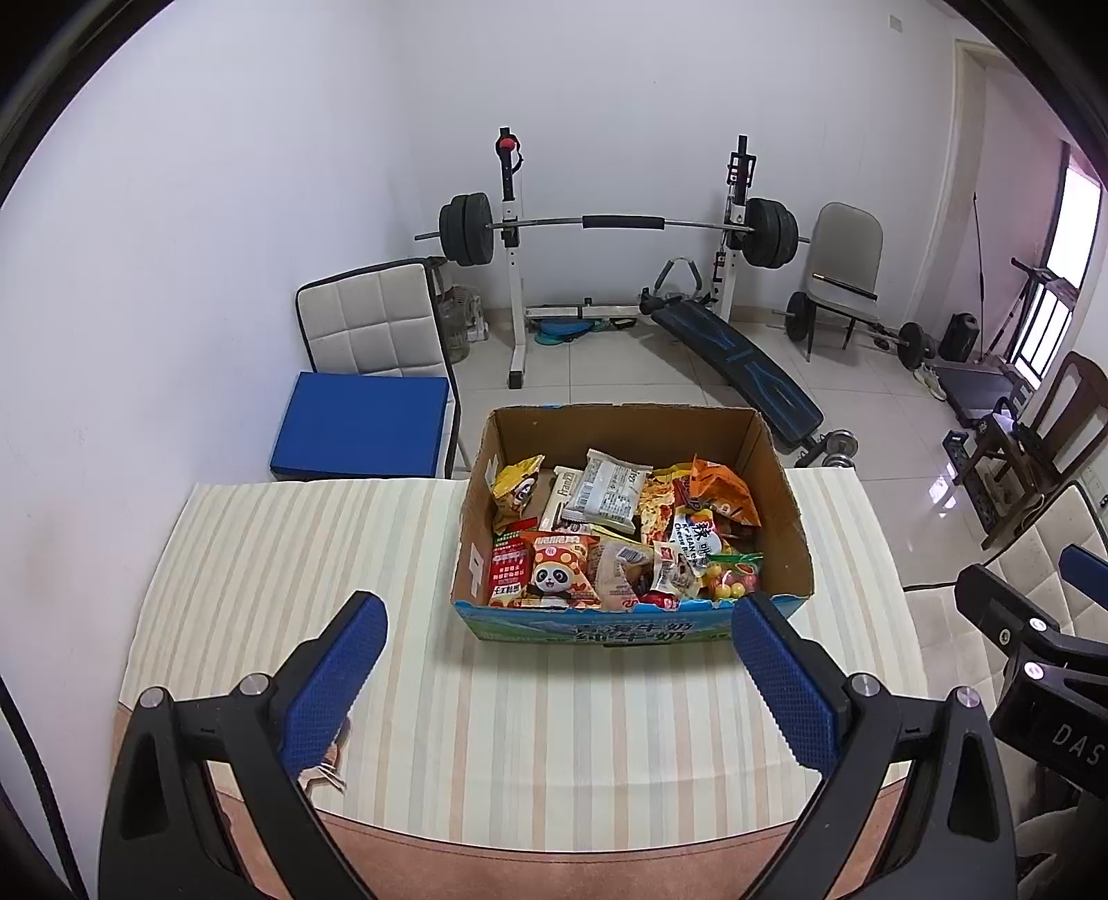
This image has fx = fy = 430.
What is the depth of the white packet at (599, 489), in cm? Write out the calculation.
Physical span: about 7.0 cm
Edge pixels: (577, 483), (638, 501)
Apparent span = sqrt((638 - 577)^2 + (501 - 483)^2) = 64 px
Depth = focal length * physical span / apparent span = 430 * 7.0 / 64 = 47.0 cm
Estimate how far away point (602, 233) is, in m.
1.700
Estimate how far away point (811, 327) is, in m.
1.711
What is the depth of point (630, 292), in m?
1.914
